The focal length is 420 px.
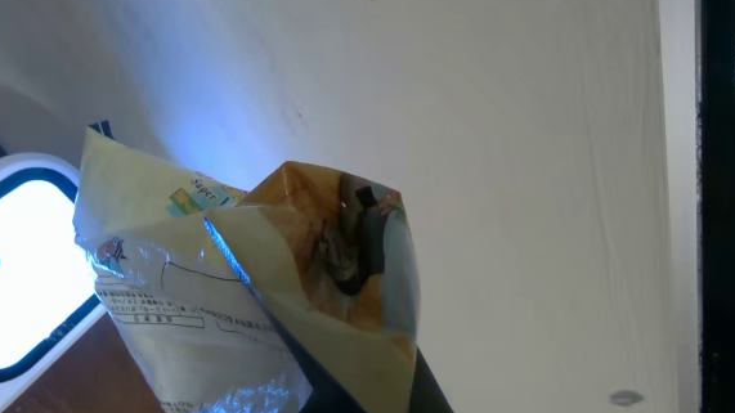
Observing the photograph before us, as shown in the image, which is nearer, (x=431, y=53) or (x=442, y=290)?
(x=431, y=53)

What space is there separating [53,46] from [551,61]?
25.7 centimetres

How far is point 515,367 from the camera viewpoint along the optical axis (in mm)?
287

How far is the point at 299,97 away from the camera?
0.698ft

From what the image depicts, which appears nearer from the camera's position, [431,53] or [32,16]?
[431,53]

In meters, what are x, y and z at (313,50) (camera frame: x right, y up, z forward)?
(-0.026, 0.074, 0.199)

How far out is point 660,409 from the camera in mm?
279

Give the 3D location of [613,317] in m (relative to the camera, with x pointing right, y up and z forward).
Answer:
(0.146, -0.066, 0.244)

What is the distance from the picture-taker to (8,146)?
273 mm

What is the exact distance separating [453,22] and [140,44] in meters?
0.159

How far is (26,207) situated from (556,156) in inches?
10.17

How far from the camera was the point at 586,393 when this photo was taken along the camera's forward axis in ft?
0.939

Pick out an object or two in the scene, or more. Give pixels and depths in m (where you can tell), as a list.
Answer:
- crinkled yellow packet (247,291)
- white scanner (16,260): 0.203 m

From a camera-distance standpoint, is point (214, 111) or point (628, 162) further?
point (214, 111)

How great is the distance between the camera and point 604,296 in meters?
0.238

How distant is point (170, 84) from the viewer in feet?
0.738

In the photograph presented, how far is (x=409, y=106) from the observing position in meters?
0.202

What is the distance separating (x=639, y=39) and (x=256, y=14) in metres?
0.167
